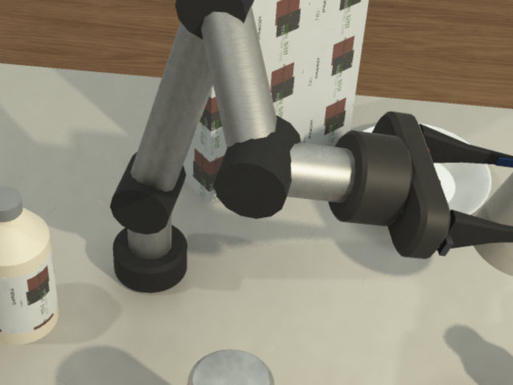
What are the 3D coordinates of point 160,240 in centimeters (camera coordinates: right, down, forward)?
(-8.9, 4.4, 100.3)

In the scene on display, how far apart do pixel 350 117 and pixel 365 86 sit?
4.917 ft

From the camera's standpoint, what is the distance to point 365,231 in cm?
110.6

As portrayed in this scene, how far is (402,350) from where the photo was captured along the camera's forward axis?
996 mm

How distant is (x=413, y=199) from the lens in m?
0.808

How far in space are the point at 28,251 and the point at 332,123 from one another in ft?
1.336

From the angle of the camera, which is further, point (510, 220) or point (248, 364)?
point (510, 220)

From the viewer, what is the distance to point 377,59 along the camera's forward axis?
2.761 m

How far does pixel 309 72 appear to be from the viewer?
3.615ft

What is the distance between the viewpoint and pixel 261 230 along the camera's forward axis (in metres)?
1.100

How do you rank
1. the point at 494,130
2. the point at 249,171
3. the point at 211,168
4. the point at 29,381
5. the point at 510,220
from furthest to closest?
the point at 494,130
the point at 211,168
the point at 29,381
the point at 510,220
the point at 249,171

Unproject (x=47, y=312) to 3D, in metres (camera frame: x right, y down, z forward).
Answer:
(-0.189, 0.108, 0.973)

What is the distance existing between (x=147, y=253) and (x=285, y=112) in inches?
8.67

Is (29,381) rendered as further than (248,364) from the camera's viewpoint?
Yes

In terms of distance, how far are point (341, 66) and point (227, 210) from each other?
0.194 m

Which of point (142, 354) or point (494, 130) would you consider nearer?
point (142, 354)

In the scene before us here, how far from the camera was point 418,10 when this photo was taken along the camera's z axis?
293.5 centimetres

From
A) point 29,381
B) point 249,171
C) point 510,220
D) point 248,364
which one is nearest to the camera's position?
point 249,171

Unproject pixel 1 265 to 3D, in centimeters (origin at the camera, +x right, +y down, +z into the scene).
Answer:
(-21.5, 6.1, 90.6)

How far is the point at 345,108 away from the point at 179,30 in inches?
14.69

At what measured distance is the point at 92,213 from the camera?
1.105 meters

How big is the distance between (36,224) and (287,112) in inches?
12.35

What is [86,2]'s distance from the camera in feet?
9.460
